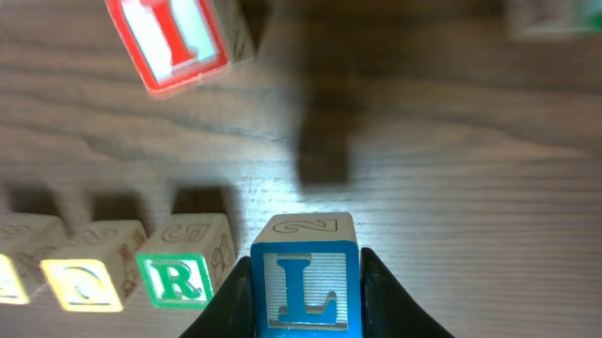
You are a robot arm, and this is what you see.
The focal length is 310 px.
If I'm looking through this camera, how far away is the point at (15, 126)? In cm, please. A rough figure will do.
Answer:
It's roughly 14 cm from the lens.
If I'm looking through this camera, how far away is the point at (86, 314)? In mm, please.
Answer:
Approximately 186 mm.
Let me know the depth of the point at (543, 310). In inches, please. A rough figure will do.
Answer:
Maybe 6 in.
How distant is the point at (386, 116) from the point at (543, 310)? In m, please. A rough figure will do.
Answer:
Looks like 0.13 m.
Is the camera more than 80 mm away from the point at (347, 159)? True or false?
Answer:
true
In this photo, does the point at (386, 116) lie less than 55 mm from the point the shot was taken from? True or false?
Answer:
false
